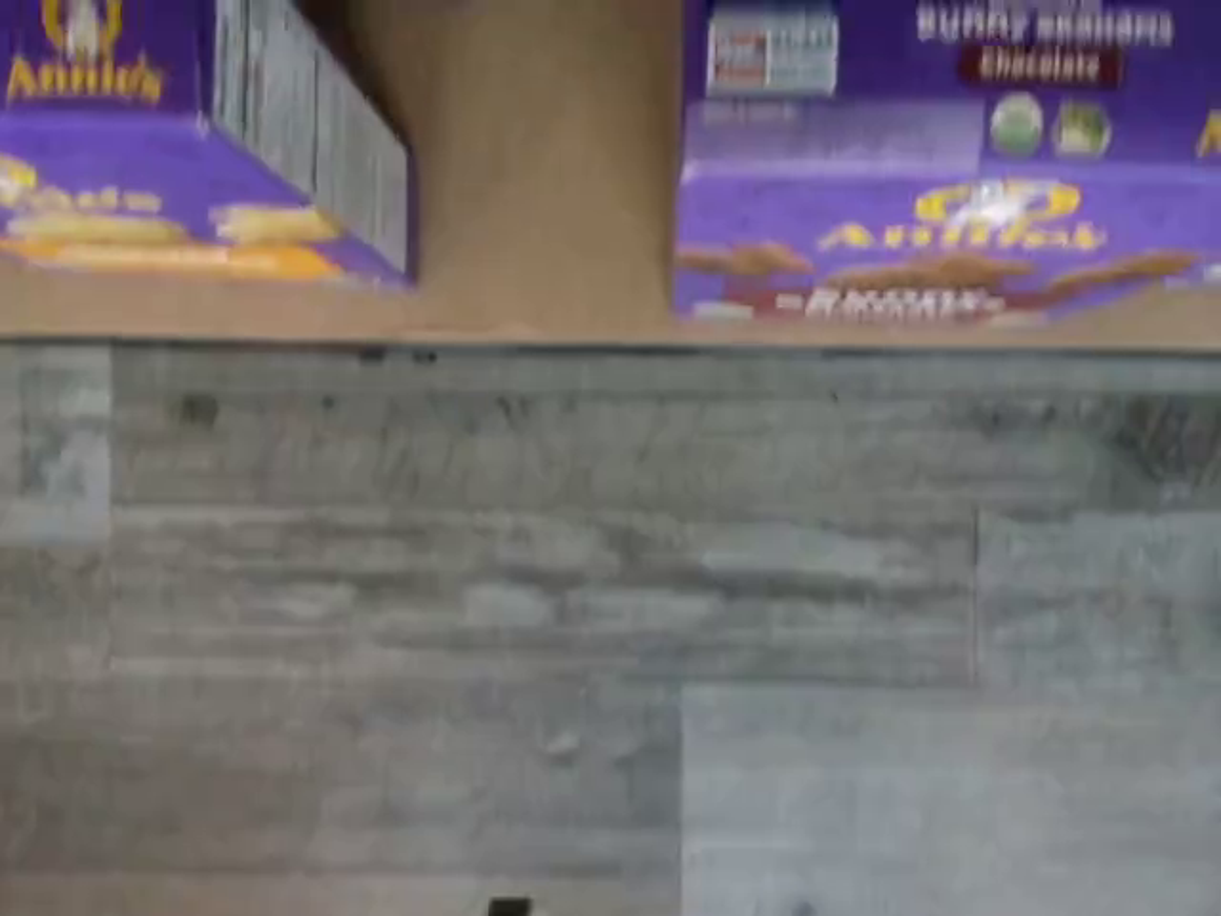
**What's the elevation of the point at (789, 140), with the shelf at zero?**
0.203 m

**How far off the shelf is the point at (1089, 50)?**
0.205 m

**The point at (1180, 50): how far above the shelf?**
0.205 m

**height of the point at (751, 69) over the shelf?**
0.203 m

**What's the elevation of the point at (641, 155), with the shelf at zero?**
0.000 m

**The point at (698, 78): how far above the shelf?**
0.202 m

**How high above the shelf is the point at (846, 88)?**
0.204 m

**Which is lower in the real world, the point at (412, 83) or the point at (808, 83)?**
The point at (412, 83)

